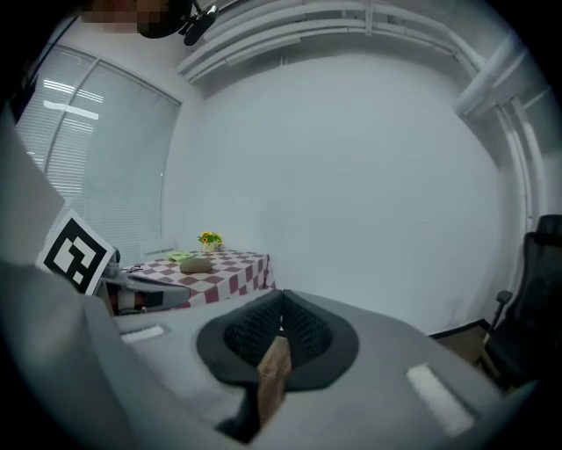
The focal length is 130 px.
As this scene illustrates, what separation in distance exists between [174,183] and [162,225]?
0.444 m

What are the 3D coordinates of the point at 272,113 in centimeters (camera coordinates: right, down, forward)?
(-8.2, -92.0, 88.9)

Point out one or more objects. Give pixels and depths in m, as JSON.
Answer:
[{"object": "case", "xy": [195, 263], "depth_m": 0.563}]

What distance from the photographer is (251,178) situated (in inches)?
38.04

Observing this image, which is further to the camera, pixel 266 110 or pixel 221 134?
pixel 221 134

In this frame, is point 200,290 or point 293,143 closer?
point 200,290

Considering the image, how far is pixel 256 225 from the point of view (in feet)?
3.184

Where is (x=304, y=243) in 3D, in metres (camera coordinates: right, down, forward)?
(0.142, 0.110, 0.862)

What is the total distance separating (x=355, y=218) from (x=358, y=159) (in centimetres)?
37.8

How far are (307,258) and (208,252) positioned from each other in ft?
2.452

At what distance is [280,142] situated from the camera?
2.885ft

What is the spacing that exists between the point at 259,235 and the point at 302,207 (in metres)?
0.372

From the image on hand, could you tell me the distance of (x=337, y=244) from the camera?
2.600ft

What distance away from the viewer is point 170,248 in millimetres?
1070

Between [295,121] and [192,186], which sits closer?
[295,121]

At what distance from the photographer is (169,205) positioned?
107.9 centimetres

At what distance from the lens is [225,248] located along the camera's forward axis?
1.077 metres

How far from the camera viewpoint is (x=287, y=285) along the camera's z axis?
35.97 inches
